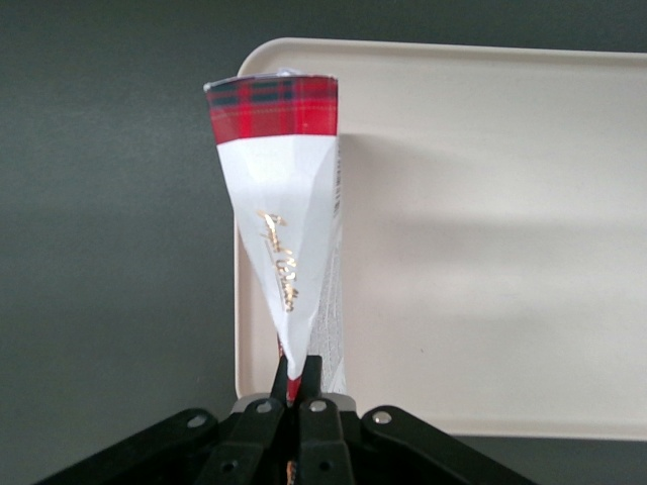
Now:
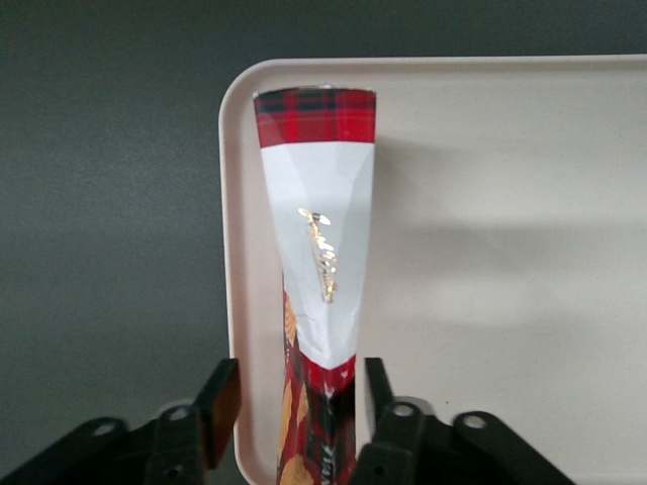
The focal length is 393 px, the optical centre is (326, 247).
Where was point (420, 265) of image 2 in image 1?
[405, 229]
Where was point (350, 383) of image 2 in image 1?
moved
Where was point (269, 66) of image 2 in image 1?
[281, 43]
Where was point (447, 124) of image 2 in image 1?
[436, 105]
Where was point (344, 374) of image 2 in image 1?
moved
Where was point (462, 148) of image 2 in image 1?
[448, 127]
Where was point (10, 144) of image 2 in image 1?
[43, 102]
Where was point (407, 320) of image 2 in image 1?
[392, 277]
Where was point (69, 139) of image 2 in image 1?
[97, 100]
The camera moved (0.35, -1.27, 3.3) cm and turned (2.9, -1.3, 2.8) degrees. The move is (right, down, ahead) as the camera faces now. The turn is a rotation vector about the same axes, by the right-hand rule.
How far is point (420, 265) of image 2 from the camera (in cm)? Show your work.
Same point in image 1: (405, 229)
Lens distortion: small
With the camera's turn undone = (405, 229) rotated by (-2.9, 1.3, -2.8) degrees = (414, 245)
Parallax in y = 245 - 265 = -20 px
Pixels from centre = 245 - 247 = -2 px
Depth = (focal length · move down - pixels from centre · move ahead) / parallax = (393 · (-1.27) - (-2) · 3.3) / (-20) = (-499.11 - (-6.6)) / (-20) = -492.51 / (-20) = 24.6 cm
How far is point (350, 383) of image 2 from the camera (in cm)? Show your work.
Same point in image 1: it moved, so can't triangulate
Depth by eye ≈ 13.5 cm
